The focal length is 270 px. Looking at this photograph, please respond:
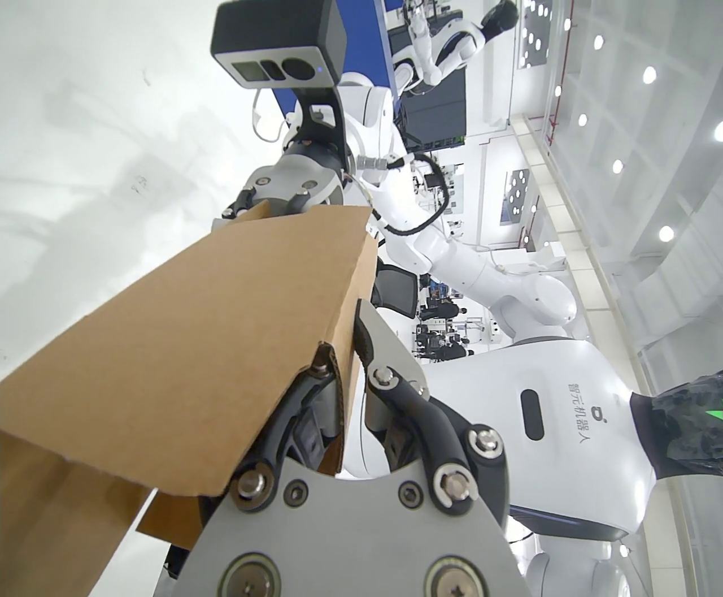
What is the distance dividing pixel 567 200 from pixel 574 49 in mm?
3297

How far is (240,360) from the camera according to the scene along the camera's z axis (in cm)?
7.4

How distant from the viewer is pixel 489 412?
404 mm

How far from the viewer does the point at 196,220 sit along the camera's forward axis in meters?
0.389

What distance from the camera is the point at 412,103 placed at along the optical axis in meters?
4.677

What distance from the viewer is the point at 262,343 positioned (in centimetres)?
7.9

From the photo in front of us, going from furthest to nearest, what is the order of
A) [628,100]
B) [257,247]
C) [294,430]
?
[628,100] > [257,247] > [294,430]

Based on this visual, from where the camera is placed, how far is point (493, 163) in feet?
22.197

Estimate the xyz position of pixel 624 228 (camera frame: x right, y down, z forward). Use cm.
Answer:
(493.4, -141.5, 455.6)

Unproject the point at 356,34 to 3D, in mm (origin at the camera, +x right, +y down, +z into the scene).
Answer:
(17, -1126, 1058)

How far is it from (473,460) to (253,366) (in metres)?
0.063

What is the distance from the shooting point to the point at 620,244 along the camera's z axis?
15.314 feet

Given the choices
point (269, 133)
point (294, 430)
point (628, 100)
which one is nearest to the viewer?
point (294, 430)

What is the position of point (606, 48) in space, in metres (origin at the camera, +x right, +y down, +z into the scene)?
(4.785, -4.841, 4.345)

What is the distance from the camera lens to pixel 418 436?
0.070 meters

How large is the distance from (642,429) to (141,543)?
67.0cm

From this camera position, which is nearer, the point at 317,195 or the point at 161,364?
the point at 161,364

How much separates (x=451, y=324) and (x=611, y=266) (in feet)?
10.753

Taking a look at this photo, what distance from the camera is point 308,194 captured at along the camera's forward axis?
0.189 meters

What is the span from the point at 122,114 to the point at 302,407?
1.367 feet

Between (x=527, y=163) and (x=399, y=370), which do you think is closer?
(x=399, y=370)

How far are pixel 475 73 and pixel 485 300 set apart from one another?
25.656 ft

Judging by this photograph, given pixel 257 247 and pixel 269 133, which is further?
pixel 269 133
